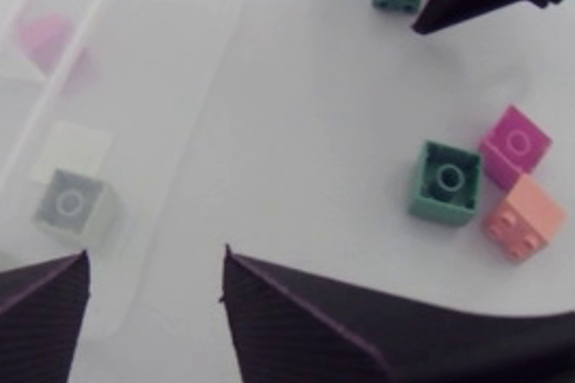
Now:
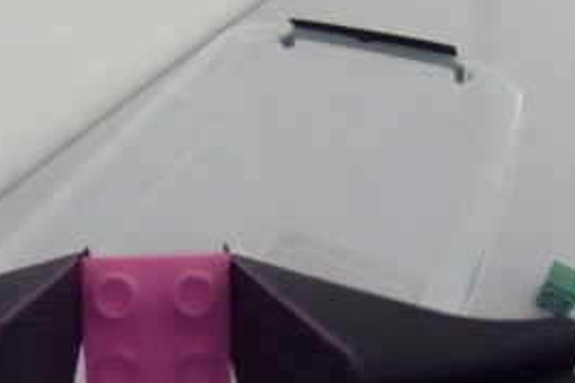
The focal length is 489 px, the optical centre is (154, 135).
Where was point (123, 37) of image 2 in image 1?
out of view
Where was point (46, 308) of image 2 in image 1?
on the gripper
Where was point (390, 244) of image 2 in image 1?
out of view
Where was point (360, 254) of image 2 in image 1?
out of view
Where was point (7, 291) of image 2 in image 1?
on the gripper
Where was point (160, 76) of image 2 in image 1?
out of view
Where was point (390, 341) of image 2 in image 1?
on the gripper
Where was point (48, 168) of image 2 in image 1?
out of view
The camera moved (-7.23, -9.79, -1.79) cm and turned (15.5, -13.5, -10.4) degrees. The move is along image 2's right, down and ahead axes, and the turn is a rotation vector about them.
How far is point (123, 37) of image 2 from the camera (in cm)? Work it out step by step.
Same point in image 1: out of view, so can't triangulate
Depth: about 58.8 cm
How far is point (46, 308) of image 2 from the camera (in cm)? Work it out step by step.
Same point in image 1: it moves with the camera, so can't triangulate
Depth: about 7.1 cm
